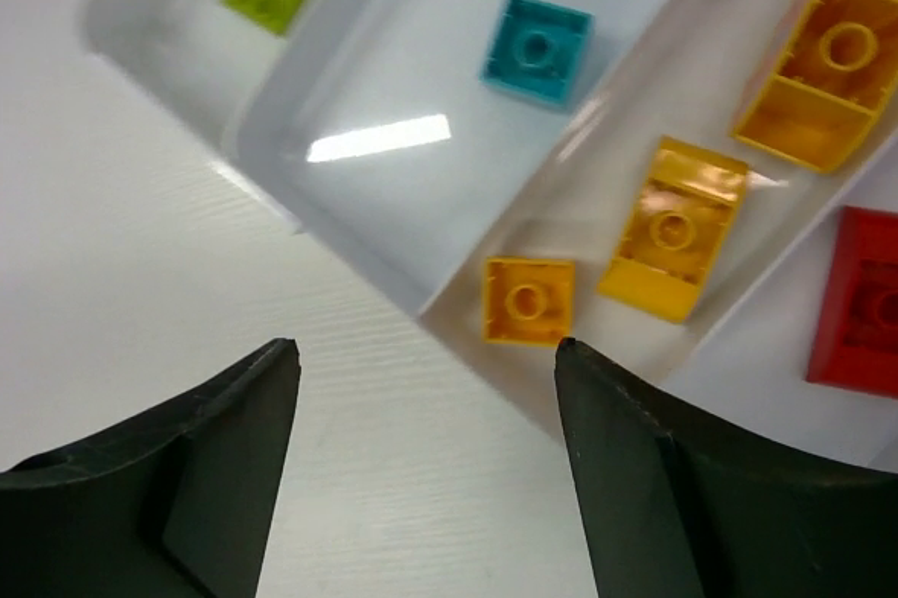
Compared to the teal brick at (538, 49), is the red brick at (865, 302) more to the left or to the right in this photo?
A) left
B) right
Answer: B
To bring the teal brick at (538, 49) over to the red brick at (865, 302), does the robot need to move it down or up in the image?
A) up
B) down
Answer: B
